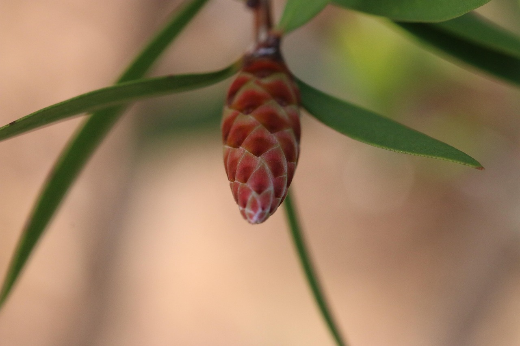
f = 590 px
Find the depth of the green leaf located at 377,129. 82 millimeters
